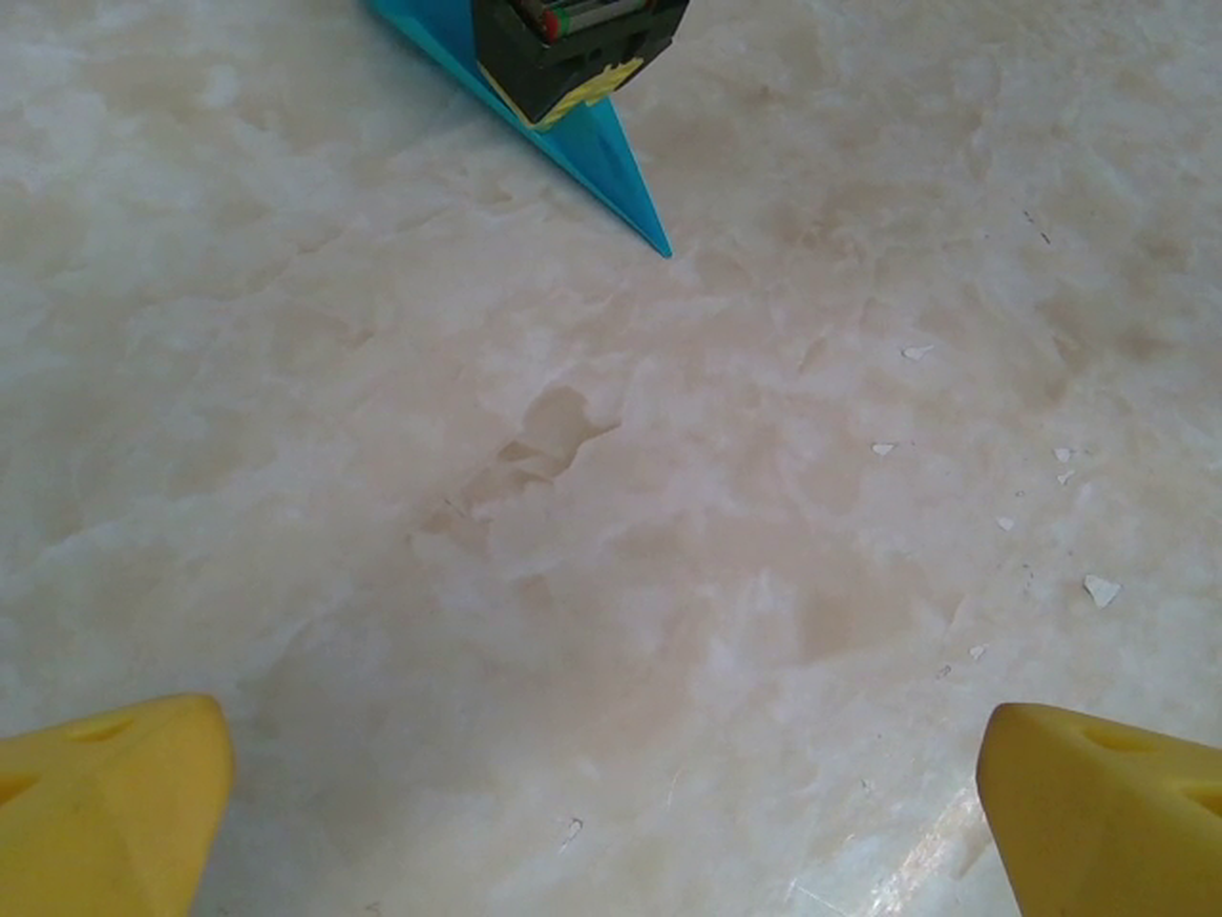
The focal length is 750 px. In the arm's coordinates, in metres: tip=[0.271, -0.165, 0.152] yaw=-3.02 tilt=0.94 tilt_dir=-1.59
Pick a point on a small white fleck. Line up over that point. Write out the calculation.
Small white fleck: pixel (1104, 591)
Where the gripper would land: (507, 801)
Gap right in the picture ≈ 0.222 m
Gap up in the picture ≈ 0.077 m
Picture right, in the arm's axes = (cos(yaw), sin(yaw)) = (cos(-3.02), sin(-3.02)) = (-0.993, -0.121)
Picture up, in the arm's axes = (-sin(yaw), cos(yaw)) = (0.121, -0.993)
Move = gap right × picture right + gap up × picture up = 0.222 × (-0.993, -0.121) + 0.077 × (0.121, -0.993) = (-0.211, -0.103) m
New position = tip + move = (0.271, -0.165) + (-0.211, -0.103) = (0.060, -0.268) m
Length of the move = √((-0.211)² + (-0.103)²) = 0.235 m
Lined up before moving (within 0.02 m)? 0.235 ≥ 0.02, so no
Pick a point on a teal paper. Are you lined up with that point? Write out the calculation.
Teal paper: pixel (587, 144)
Where the gripper would land: (507, 801)
Gap right in the picture ≈ 0.015 m
Gap up in the picture ≈ 0.244 m
Picture right, in the arm's axes = (cos(yaw), sin(yaw)) = (cos(-3.02), sin(-3.02)) = (-0.993, -0.121)
Picture up, in the arm's axes = (-sin(yaw), cos(yaw)) = (0.121, -0.993)
Move = gap right × picture right + gap up × picture up = 0.015 × (-0.993, -0.121) + 0.244 × (0.121, -0.993) = (0.015, -0.244) m
New position = tip + move = (0.271, -0.165) + (0.015, -0.244) = (0.286, -0.409) m
Length of the move = √(0.015² + (-0.244)²) = 0.244 m
Lined up (within 0.02 m)? 0.244 ≥ 0.02, so no
